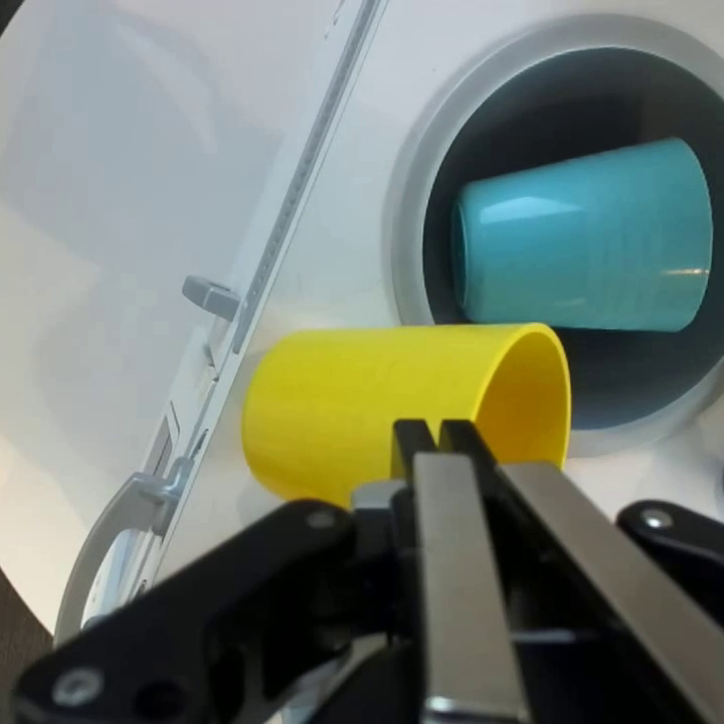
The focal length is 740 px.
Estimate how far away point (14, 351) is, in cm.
66.5
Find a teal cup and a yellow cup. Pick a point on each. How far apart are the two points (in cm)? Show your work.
Teal cup: pixel (581, 244), depth ≈ 27.2 cm
Yellow cup: pixel (309, 425), depth ≈ 21.0 cm
Difference across the image ≈ 11.8 cm
Depth difference = 27.2 - 21.0 = 6.2 cm
Straight-line distance = sqrt(difference across the image^2 + depth difference^2) = sqrt(11.8^2 + 6.2^2) = 13.3 cm
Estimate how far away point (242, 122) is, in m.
0.652
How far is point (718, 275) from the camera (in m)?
0.295
